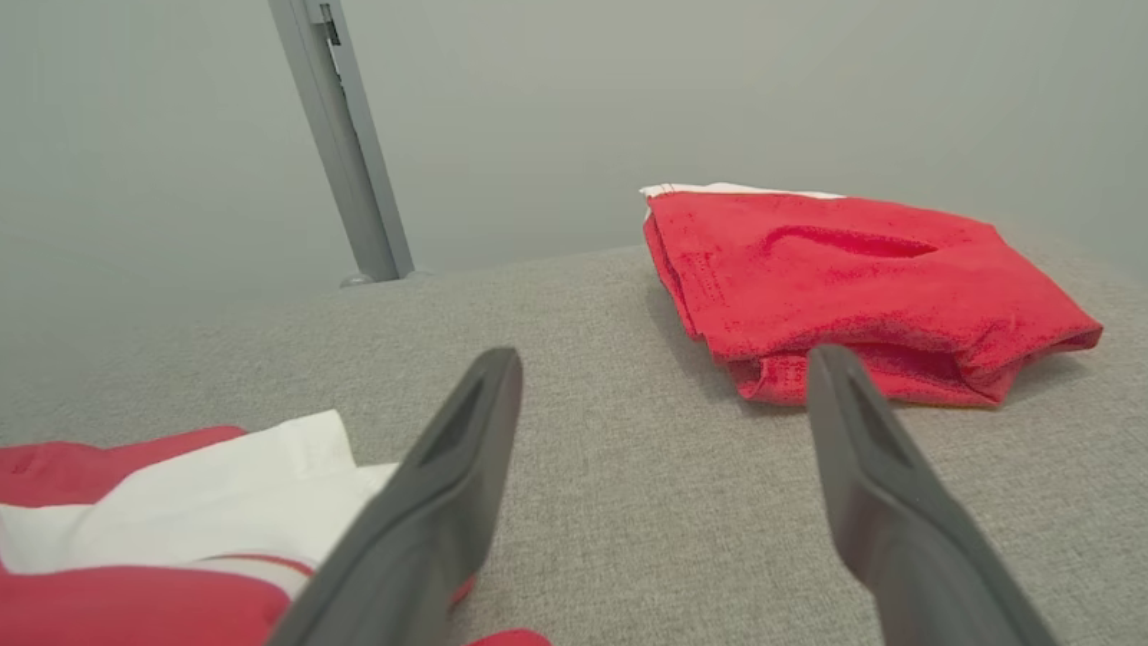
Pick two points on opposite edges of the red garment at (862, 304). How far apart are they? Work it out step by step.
True span ≈ 17.5 cm
Edge pixels: (665, 285), (1101, 329)
Apparent span = √((1101 − 665)² + (329 − 285)²) = 438 px
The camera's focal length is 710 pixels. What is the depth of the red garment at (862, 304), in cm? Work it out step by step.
Depth = focal length × true span / apparent span = 710 × 17.5 / 438 = 28.4 cm
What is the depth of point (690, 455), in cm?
25.8
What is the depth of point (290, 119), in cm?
67.1
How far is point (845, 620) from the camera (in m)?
0.197
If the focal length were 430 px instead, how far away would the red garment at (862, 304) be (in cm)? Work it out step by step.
Depth = focal length × true span / apparent span = 430 × 17.5 / 438 = 17.2 cm
